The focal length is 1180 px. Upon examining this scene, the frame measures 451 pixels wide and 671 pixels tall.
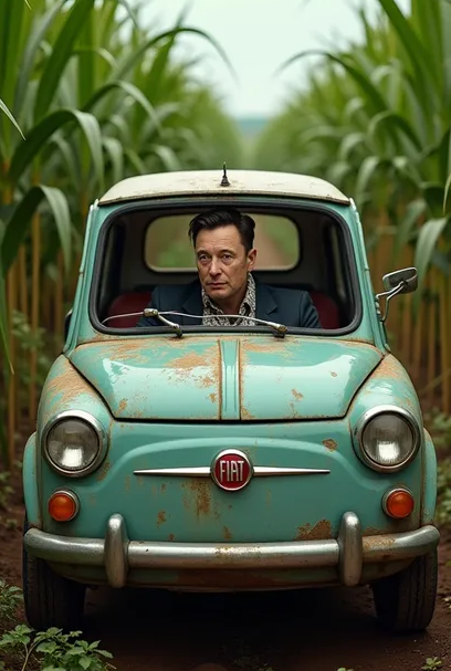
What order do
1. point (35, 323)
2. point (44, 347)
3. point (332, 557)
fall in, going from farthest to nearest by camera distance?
point (44, 347)
point (35, 323)
point (332, 557)

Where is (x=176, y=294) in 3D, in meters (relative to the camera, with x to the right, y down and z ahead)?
(-0.19, -0.16, 4.50)

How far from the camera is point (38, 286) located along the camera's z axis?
6.48m

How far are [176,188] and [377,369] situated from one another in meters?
1.09

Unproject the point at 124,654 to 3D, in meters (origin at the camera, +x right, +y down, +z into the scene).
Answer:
(-0.33, 1.03, 3.80)

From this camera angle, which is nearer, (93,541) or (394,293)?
(93,541)

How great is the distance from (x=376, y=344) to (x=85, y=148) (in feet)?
10.9

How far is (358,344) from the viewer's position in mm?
4088

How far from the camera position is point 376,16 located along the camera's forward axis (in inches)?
391

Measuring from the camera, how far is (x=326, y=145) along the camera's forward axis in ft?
39.1

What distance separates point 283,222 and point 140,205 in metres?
19.2

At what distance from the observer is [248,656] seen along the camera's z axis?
3832 mm

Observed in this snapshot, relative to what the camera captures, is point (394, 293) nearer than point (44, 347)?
Yes

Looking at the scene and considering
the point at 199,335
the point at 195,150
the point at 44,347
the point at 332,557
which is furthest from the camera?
the point at 195,150

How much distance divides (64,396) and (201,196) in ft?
3.53

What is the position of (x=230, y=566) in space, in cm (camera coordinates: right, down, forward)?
(1, 66, 339)

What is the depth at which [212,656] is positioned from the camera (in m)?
3.86

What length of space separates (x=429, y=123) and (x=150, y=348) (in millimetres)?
3291

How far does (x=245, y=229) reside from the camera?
436 cm

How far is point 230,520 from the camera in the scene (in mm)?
3451

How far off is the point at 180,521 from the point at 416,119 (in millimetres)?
4072

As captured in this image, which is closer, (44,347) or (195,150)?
(44,347)

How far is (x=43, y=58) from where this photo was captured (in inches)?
258
